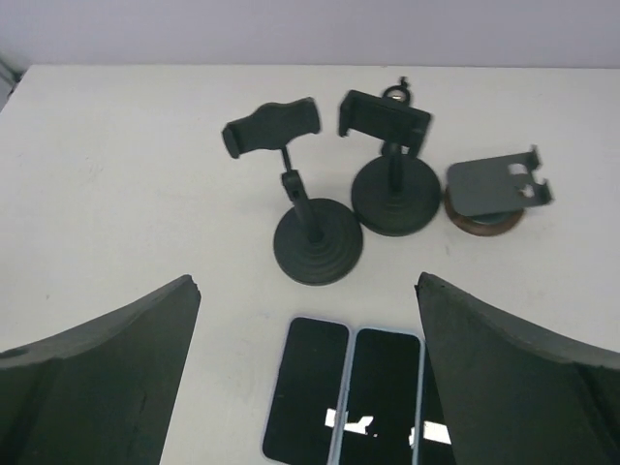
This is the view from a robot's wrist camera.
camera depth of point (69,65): 28.5 in
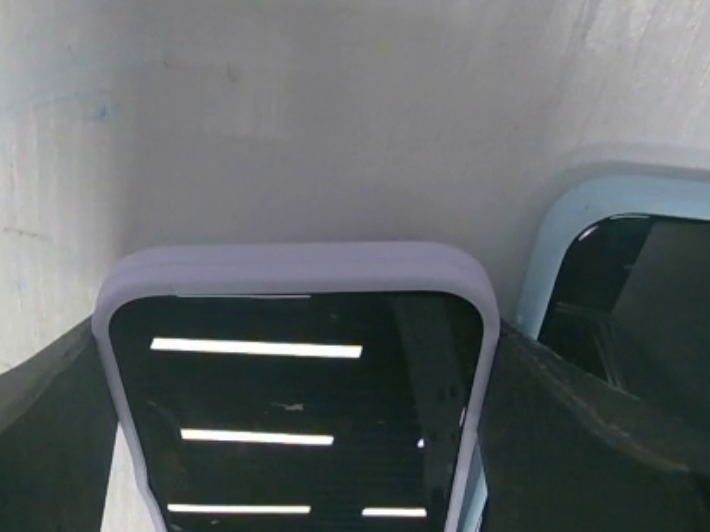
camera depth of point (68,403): 4.1 in
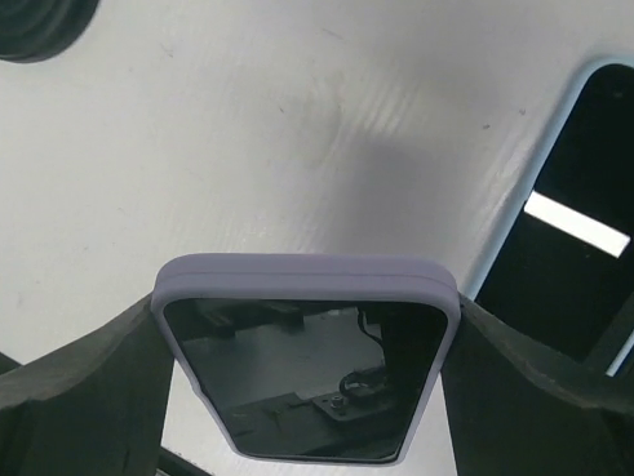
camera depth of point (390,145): 9.6 in
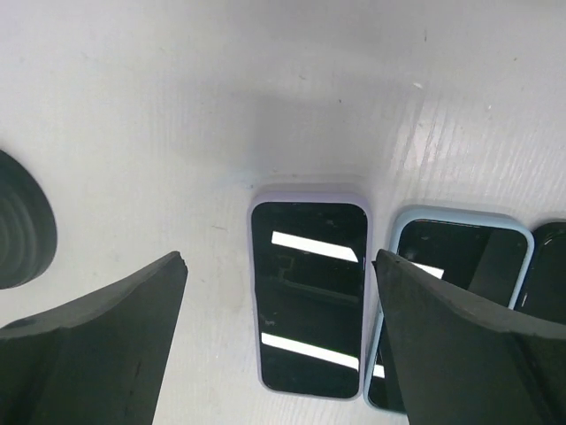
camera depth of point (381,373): 9.3 in
